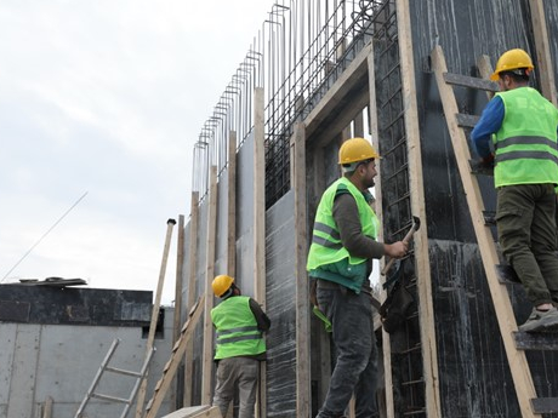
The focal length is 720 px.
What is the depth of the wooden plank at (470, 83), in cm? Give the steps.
Endpoints: (443, 77), (498, 86)
Physical size ≈ 39.7 cm
Size in the image = √((498 − 443)² + (86 − 77)²) = 56 px
Depth = focal length × physical size / size in the image = 720 × 39.7 / 56 = 510.4 cm
